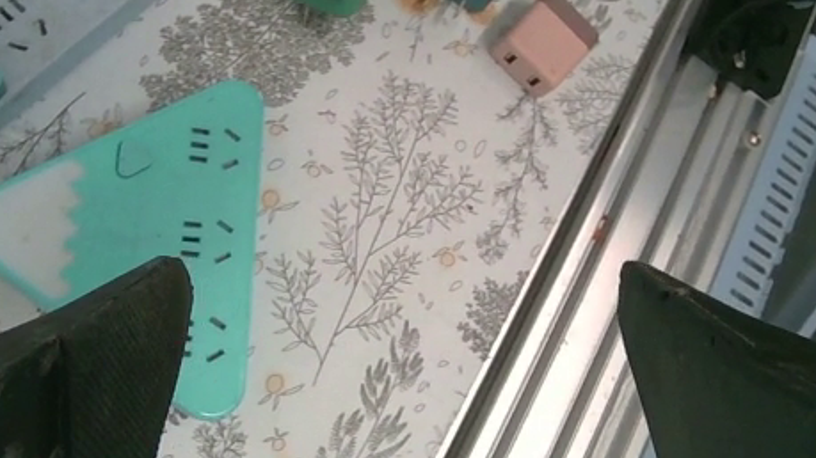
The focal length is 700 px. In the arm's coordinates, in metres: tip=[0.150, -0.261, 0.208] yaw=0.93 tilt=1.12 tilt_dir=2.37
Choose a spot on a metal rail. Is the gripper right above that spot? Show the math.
Metal rail: at (598, 240)
Where the gripper would land: (294, 315)
Error right in the image ≈ 0.170 m
Error up in the image ≈ 0.045 m
Image right, in the arm's axes = (cos(yaw), sin(yaw)) = (cos(0.93), sin(0.93)) = (0.598, 0.802)
Image up, in the arm's axes = (-sin(yaw), cos(yaw)) = (-0.802, 0.598)
Move = error right * image right + error up * image up = 0.170 * (0.598, 0.802) + 0.045 * (-0.802, 0.598) = (0.066, 0.163) m
Target = tip + move = (0.150, -0.261) + (0.066, 0.163) = (0.216, -0.098) m
Distance to move = sqrt(0.066^2 + 0.163^2) = 0.176 m
Lined up (within 0.02 m)? 0.176 >= 0.02, so no
